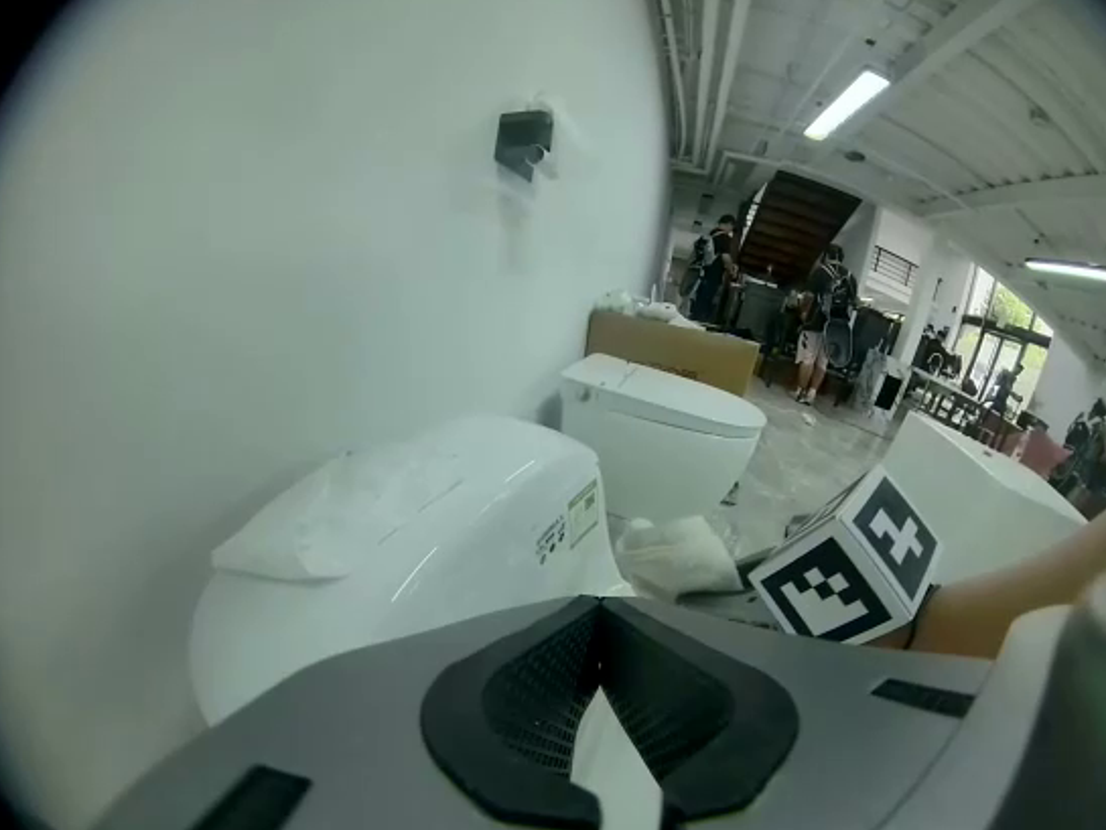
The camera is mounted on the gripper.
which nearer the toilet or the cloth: The toilet.
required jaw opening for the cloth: 94 millimeters.
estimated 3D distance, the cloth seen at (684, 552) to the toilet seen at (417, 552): 200 millimeters.
